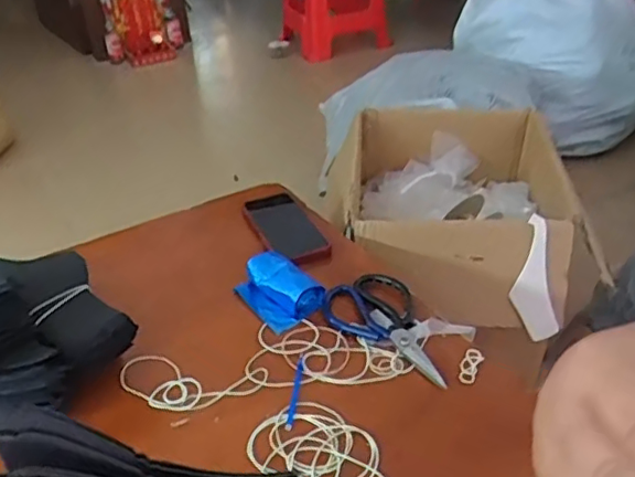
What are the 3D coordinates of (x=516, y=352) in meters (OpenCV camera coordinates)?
(0.300, 0.172, 0.974)

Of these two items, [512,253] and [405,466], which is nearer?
[405,466]

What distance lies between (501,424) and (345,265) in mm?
318

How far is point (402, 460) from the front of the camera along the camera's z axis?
1.939 feet

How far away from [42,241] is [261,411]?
159.8cm

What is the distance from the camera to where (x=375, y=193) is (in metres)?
1.232

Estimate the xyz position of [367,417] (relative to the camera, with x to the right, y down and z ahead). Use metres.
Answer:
(0.049, 0.176, 0.636)

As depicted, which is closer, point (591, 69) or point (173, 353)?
point (173, 353)

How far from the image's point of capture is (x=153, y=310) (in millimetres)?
760

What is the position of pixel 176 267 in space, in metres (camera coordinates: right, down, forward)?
(-0.182, 0.038, 0.835)

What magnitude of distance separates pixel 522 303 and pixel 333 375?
0.368 m

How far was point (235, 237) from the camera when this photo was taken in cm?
89.8

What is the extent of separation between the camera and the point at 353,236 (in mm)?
940

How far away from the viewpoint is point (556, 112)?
1.856m

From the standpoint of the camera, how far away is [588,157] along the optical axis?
192.1 centimetres

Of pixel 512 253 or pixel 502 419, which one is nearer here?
pixel 502 419

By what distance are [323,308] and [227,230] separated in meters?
0.224

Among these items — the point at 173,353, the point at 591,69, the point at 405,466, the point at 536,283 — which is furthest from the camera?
the point at 591,69

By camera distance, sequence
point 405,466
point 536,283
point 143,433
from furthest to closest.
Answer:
1. point 536,283
2. point 143,433
3. point 405,466

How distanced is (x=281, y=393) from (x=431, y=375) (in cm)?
15.8

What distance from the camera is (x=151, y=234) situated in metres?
0.901

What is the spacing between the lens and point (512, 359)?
980 millimetres

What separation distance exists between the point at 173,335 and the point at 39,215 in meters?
1.408
